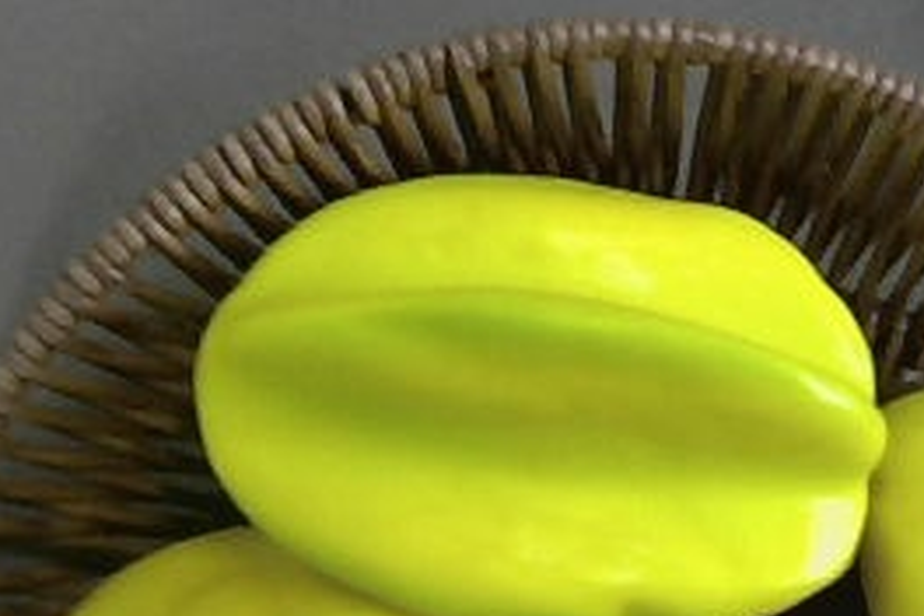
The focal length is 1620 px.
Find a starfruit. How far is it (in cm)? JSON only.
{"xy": [547, 411], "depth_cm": 22.7}
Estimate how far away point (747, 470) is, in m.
0.232
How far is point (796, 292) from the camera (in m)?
0.246
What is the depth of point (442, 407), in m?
0.226
